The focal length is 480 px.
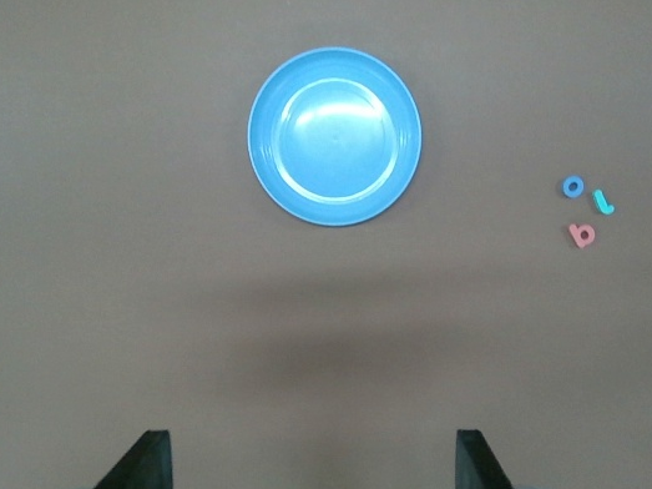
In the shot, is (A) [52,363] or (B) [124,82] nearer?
(B) [124,82]

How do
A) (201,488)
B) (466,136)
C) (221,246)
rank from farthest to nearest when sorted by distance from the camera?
(201,488)
(221,246)
(466,136)

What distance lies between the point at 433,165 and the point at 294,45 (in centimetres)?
21.2

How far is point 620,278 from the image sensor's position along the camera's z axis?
585 mm

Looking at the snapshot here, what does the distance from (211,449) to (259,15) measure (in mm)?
552

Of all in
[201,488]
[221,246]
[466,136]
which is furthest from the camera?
[201,488]

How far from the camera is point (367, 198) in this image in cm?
57.3

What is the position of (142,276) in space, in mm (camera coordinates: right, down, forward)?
(-230, 40, 615)

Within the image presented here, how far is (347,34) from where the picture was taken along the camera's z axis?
55.7 cm

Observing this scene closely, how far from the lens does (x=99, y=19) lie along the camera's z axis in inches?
22.35

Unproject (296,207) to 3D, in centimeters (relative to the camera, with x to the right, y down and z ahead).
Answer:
(-3.5, -4.3, 57.4)

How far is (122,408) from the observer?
646 mm

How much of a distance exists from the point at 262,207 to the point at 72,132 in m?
0.242

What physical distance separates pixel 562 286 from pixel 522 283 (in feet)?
0.166

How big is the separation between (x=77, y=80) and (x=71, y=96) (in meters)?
0.020

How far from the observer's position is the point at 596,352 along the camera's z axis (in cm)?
60.2

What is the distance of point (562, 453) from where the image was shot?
2.054 ft

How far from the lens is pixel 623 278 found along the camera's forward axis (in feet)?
1.919

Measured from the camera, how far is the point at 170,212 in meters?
0.600

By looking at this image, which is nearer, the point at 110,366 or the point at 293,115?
the point at 293,115

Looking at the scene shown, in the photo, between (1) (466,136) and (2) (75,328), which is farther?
(2) (75,328)

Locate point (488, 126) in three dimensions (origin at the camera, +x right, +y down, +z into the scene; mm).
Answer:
(191, -139, 565)

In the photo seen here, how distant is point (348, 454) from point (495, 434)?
198 millimetres
